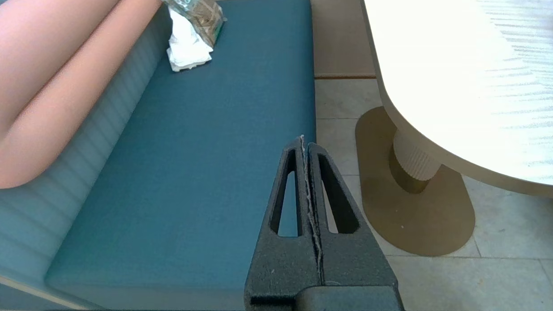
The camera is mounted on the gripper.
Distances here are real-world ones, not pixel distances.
Q1. What's the distance between the point at (179, 167) and the point at (96, 210)?
A1. Straight line: 18.6 cm.

Q2. Is the point at (130, 78) nearer to the point the photo was taken from than the point at (222, 224)? Reply YES or NO.
A2. NO

Q3. From the camera's point of view, is the point at (96, 210) or the point at (469, 230) farther away?
A3. The point at (469, 230) is deeper.

Q4. Who is nearer to the camera, the point at (179, 167) or the point at (373, 134)?
A4. Pretty sure it's the point at (179, 167).

